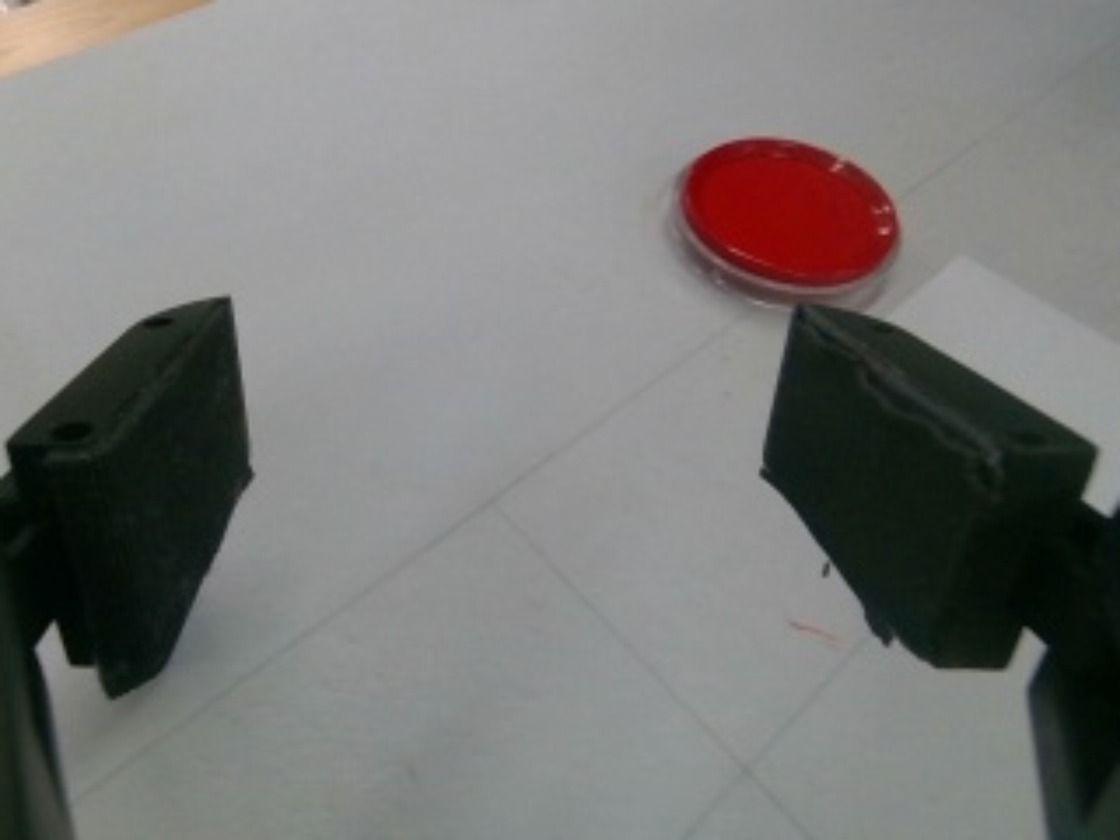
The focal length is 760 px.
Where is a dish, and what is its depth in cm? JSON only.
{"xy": [789, 215], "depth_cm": 26.9}
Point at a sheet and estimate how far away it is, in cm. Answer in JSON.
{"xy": [1079, 379], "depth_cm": 24.6}
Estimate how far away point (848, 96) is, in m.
0.334
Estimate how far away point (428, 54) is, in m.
0.345
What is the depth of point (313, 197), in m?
0.287
